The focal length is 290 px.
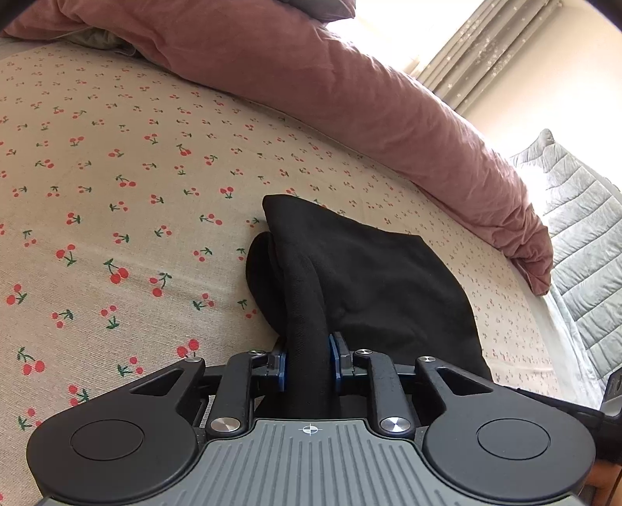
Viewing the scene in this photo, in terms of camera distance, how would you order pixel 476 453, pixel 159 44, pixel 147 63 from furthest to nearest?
pixel 147 63
pixel 159 44
pixel 476 453

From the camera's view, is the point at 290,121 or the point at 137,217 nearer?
the point at 137,217

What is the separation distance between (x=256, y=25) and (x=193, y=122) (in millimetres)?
182

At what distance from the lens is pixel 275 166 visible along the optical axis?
12.31 inches

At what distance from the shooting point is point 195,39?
0.286m

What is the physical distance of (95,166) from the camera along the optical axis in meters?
0.175

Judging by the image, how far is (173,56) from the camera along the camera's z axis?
0.992 ft

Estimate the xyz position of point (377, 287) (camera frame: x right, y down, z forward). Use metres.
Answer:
(0.049, 0.013, 0.211)

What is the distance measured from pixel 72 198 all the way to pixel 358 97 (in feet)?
1.316

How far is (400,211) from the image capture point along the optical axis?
0.433 meters

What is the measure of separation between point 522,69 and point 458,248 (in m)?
2.413

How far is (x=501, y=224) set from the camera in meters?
0.683

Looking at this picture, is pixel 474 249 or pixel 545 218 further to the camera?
pixel 545 218

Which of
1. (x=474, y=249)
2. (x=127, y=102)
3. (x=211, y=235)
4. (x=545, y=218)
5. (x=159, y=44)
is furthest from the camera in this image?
(x=545, y=218)

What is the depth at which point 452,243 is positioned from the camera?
0.517 meters

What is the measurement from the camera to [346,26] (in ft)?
5.308

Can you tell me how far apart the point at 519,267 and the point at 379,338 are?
0.881 meters

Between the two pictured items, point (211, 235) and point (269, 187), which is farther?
point (269, 187)

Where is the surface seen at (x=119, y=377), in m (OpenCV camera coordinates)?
(-0.095, 0.053, 0.115)

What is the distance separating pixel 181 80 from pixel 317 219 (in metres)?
0.332

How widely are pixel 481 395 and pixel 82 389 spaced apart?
16.1cm

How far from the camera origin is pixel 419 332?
0.201m

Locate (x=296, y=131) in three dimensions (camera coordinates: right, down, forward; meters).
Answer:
(-0.024, -0.215, 0.418)
